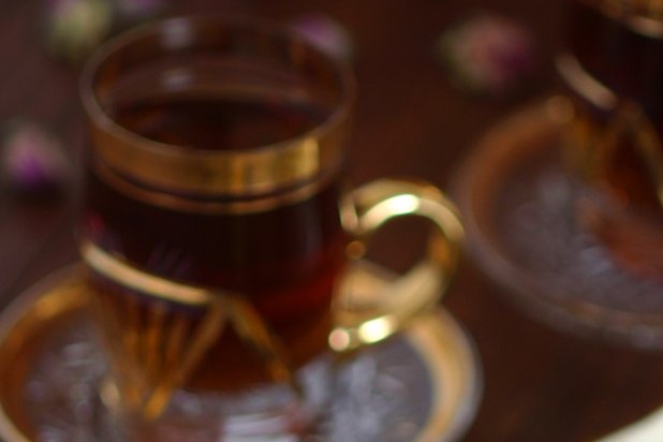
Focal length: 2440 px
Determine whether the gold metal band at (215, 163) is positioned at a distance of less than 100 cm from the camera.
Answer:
Yes.
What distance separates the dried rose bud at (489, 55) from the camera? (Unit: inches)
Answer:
24.2 in.
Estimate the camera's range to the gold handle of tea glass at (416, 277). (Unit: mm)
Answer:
517 mm.
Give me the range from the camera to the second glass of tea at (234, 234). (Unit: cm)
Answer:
46.8 cm.
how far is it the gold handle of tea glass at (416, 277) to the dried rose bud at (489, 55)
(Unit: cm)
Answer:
11.9 cm.
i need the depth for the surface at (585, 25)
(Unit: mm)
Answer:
526 mm.
